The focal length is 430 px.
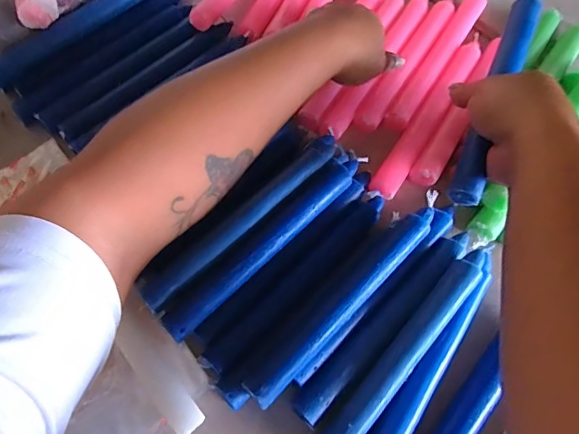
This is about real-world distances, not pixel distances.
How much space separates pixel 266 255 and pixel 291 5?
0.287m

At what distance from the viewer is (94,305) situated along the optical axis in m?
0.189

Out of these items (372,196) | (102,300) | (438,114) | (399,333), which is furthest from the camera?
(438,114)

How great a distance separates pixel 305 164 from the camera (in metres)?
0.369

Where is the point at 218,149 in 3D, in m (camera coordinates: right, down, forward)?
(-0.044, -0.039, 0.250)

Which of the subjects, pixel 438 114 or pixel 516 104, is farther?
pixel 438 114

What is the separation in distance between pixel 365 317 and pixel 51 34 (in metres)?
0.377

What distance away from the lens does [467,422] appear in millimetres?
331

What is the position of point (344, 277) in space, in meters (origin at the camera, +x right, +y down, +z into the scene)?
(0.039, 0.050, 0.360)

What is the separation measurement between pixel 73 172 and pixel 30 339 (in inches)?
3.31

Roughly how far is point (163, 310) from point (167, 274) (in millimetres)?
27

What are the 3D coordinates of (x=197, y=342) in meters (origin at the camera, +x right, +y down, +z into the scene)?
(-0.072, 0.096, 0.318)

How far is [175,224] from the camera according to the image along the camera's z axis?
0.247 metres

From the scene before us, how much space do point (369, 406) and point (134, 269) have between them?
19.6 cm

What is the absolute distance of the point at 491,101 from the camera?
0.330 m

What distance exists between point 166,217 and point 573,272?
211 millimetres

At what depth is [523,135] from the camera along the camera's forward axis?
0.305 meters

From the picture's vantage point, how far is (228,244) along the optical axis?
0.328 meters

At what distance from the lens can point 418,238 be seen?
0.363 meters

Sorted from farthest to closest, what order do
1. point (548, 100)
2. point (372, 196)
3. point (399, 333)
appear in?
point (372, 196)
point (399, 333)
point (548, 100)

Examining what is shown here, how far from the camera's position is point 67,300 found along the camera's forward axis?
178 millimetres

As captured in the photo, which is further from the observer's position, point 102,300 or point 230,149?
point 230,149
